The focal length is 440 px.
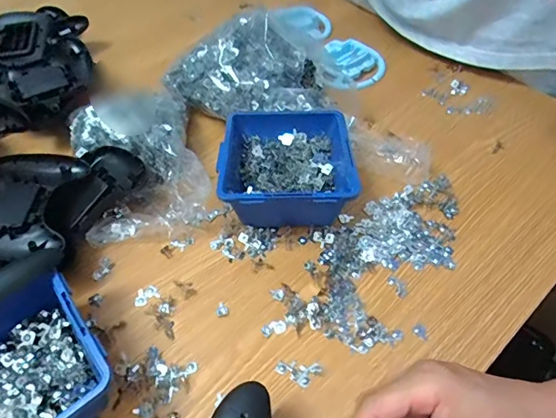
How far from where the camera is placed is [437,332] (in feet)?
1.18

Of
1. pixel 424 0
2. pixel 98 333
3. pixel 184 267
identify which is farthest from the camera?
pixel 424 0

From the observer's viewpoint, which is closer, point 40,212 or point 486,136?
point 40,212

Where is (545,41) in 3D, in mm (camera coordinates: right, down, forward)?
(312, -195, 515)

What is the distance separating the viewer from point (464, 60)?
1.908 feet

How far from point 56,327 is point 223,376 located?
0.432 ft

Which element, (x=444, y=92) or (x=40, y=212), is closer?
(x=40, y=212)

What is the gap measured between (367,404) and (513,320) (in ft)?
0.57

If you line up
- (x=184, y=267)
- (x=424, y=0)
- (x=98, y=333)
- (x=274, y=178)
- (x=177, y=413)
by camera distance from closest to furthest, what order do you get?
(x=177, y=413) → (x=98, y=333) → (x=184, y=267) → (x=274, y=178) → (x=424, y=0)

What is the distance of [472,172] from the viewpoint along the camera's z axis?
493mm

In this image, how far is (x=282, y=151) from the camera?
0.47 m

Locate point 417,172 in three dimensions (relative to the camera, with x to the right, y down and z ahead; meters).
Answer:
(0.145, -0.038, 0.463)

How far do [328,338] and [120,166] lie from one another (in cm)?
25.2

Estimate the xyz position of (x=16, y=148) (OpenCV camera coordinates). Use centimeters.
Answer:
(-29.6, -6.8, 50.3)

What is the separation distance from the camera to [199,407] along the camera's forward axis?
1.072 feet

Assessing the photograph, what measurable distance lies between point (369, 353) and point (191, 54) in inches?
14.29

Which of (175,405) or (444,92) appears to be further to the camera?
(444,92)

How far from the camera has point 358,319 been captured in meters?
0.36

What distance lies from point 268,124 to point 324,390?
0.27 metres

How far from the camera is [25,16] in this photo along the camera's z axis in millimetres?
568

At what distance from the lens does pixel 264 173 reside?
0.45 metres

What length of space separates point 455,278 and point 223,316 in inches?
8.17

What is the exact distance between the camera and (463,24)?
550 mm
